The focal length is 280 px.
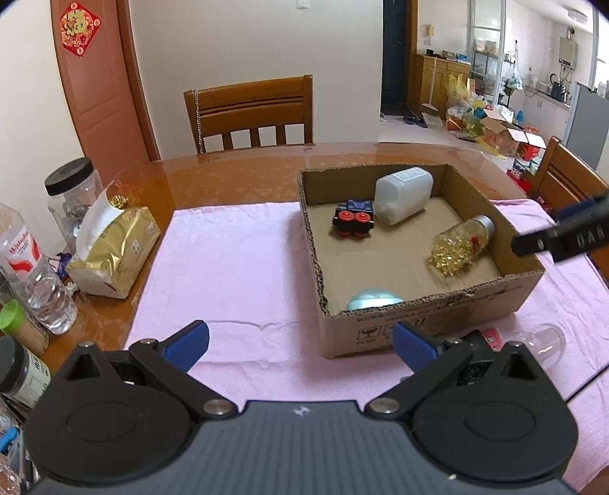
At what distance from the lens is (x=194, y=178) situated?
53.2cm

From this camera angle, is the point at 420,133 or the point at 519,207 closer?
the point at 519,207

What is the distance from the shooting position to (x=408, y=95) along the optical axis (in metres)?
3.253

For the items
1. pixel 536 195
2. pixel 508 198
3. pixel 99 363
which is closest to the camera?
pixel 99 363

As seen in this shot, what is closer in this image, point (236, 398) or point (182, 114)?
point (236, 398)

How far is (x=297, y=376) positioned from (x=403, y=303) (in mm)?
117

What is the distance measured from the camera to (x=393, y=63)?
9.921ft

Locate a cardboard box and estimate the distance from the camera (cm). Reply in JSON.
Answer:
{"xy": [434, 316], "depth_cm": 22.9}

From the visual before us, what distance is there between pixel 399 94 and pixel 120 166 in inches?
139.68

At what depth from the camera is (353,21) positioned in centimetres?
142.5

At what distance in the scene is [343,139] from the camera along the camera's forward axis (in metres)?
2.095

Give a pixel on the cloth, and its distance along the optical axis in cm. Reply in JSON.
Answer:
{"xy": [228, 267], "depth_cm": 34.9}

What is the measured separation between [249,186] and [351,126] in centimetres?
182.2

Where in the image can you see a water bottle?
(34, 274)

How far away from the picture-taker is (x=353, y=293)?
0.304 m

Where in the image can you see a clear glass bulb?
(544, 343)

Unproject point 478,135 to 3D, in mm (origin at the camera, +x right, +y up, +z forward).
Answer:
(2068, 1406, 2631)

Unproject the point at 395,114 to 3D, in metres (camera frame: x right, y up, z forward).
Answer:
(1.223, 1.837, 3.216)

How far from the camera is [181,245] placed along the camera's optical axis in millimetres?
384

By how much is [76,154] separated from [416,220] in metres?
1.464

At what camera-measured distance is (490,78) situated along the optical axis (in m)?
2.637

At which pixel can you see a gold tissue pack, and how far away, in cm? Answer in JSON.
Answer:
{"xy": [114, 251], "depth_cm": 30.4}

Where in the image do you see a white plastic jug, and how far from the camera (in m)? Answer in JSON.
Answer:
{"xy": [404, 195], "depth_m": 0.345}
